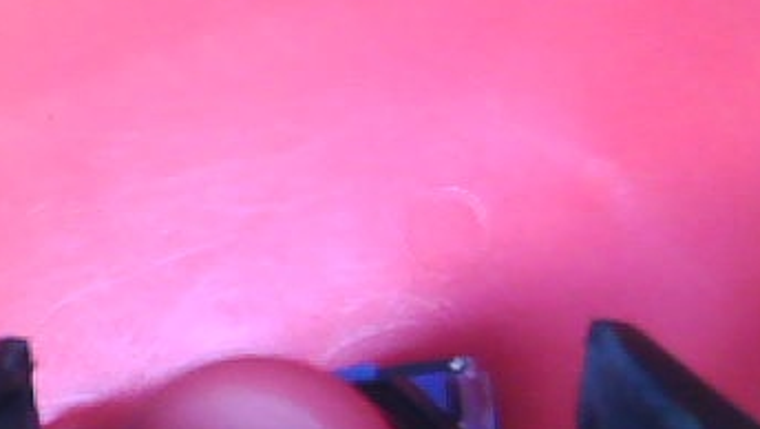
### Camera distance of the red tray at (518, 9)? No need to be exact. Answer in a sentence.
The camera sees the red tray at (518, 9) at a depth of 8 inches.

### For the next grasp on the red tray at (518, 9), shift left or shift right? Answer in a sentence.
To line up with the red tray at (518, 9), the gripper must shift right.

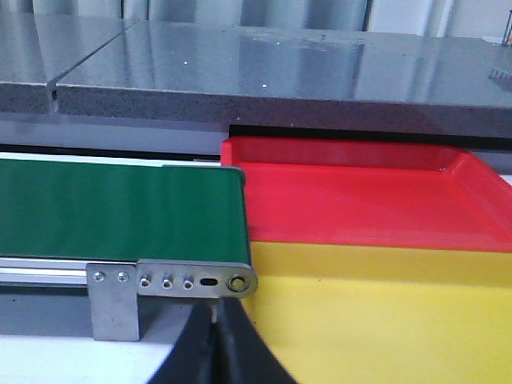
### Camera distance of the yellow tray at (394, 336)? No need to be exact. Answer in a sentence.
The camera sees the yellow tray at (394, 336) at a depth of 13 inches.

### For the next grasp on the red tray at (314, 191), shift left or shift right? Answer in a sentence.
To line up with the red tray at (314, 191), the gripper must shift right.

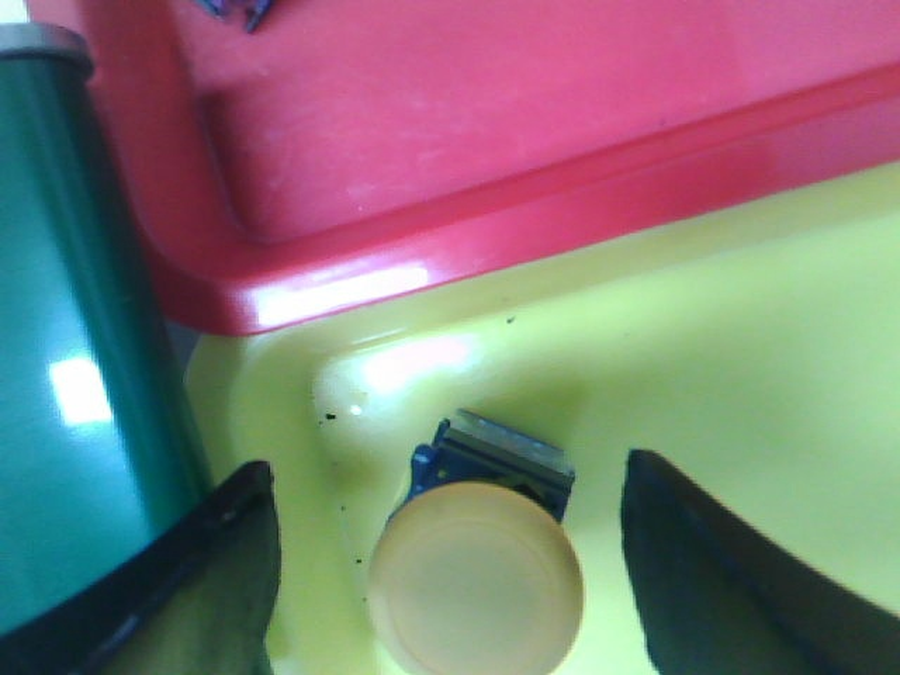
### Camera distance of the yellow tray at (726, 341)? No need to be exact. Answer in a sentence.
The camera sees the yellow tray at (726, 341) at a depth of 7 inches.

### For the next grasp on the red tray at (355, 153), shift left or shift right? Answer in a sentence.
To line up with the red tray at (355, 153), the gripper must shift left.

